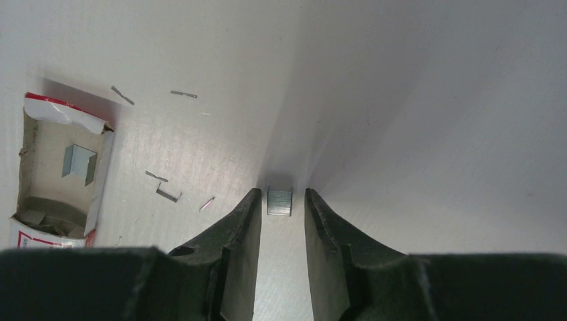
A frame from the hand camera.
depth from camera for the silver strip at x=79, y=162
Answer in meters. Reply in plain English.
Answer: In this image, the depth of the silver strip at x=79, y=162 is roughly 0.150 meters.
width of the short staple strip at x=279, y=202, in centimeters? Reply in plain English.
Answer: The real width of the short staple strip at x=279, y=202 is roughly 1.3 centimeters.
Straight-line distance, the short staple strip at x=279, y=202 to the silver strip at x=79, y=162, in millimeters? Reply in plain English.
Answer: The actual distance between the short staple strip at x=279, y=202 and the silver strip at x=79, y=162 is close to 108 millimeters.
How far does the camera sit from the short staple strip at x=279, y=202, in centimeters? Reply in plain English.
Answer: The z-distance from the camera to the short staple strip at x=279, y=202 is 15.3 centimeters.
